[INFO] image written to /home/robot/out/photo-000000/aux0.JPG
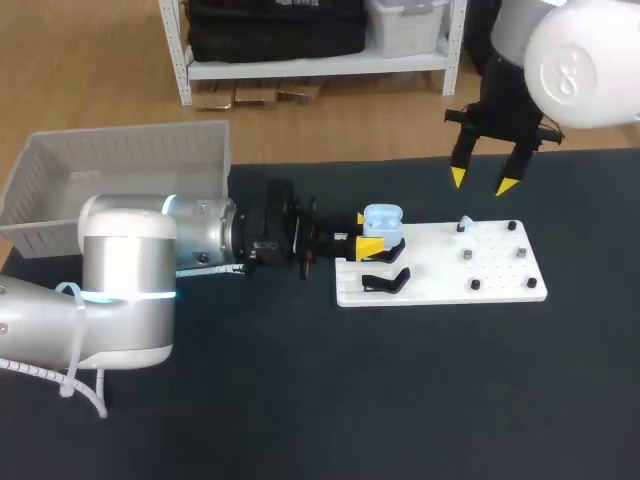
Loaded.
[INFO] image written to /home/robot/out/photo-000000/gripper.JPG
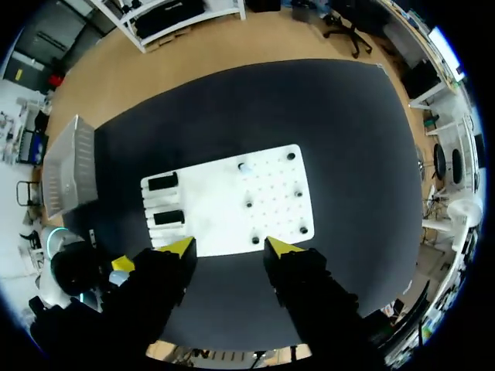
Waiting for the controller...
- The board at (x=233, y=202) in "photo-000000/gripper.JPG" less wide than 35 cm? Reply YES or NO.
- YES.
